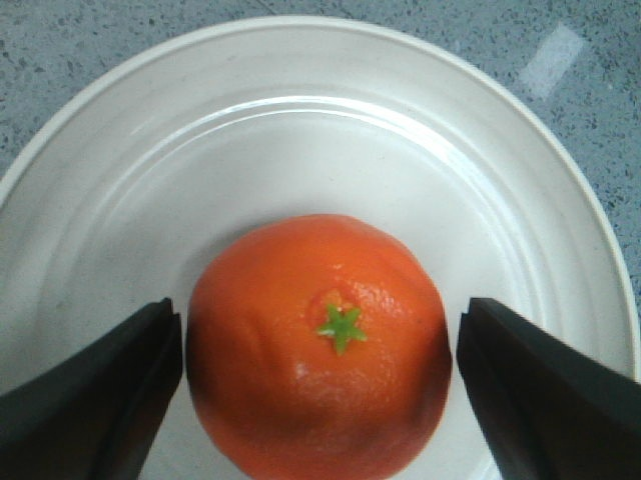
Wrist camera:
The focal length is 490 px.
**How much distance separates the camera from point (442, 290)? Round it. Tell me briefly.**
Estimated at 0.17 m.

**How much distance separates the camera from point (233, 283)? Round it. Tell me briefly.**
Estimated at 0.12 m.

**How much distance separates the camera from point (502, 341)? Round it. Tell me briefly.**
Estimated at 0.09 m.

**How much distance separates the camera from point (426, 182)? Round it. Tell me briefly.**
Estimated at 0.18 m.

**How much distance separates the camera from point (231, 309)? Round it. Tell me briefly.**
Estimated at 0.11 m.

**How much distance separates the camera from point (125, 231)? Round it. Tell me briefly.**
Estimated at 0.16 m.

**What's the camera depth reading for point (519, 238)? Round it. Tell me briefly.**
Close to 0.18 m.

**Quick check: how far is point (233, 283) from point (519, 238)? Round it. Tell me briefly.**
Roughly 0.11 m.

